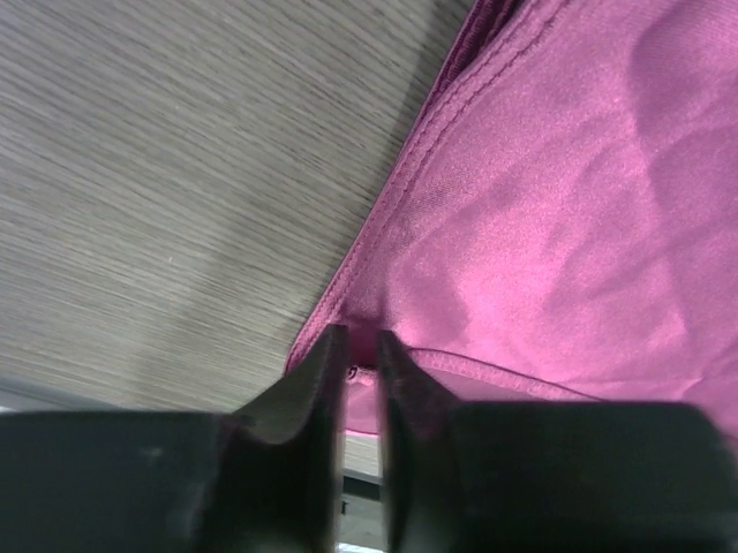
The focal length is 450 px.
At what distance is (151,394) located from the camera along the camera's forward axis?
0.214 m

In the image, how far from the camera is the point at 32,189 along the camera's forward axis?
126mm

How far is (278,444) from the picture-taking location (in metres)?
0.044

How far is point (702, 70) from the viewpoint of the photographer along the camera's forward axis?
9.7 cm

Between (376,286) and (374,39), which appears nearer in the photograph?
(374,39)

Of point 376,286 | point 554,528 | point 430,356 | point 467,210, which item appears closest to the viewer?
point 554,528

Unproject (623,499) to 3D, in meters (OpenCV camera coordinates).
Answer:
(0.017, 0.015, 0.030)

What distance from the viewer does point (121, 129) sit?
11.1 cm

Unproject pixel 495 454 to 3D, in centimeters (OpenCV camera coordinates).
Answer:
(0.9, 1.3, 3.2)

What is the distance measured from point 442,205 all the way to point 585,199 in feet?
0.128

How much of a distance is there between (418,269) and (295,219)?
0.041 m

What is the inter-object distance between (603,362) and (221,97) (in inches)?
6.61

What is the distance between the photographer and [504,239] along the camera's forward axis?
0.134m

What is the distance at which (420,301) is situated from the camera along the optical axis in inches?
6.13

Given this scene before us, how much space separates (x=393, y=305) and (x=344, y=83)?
0.079 meters

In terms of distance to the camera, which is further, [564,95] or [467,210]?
[467,210]

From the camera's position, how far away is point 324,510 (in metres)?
0.078

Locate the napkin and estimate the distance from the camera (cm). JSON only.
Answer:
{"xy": [554, 207], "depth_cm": 12.5}
